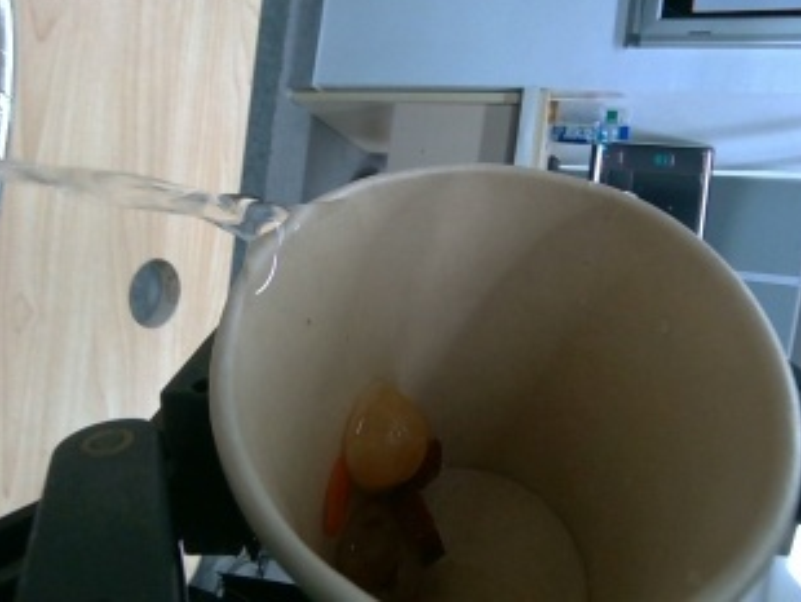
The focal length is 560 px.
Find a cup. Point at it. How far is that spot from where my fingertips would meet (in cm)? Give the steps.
Where the fingertips would meet: at (463, 334), depth ≈ 11.2 cm
Cup: at (492, 285), depth ≈ 11.4 cm
Forward = object depth - fingertip depth = 11.4 - 11.2 = 0.2 cm
Right of the fingertips ≈ 0.6 cm
Down from the fingertips ≈ -1.0 cm
Total distance = √(forward² + right² + down²) = √(0.2² + 0.6² + (-1.0)²) = 1.2 cm
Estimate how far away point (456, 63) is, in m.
1.483
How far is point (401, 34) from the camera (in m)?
1.527
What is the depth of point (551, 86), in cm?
141.3
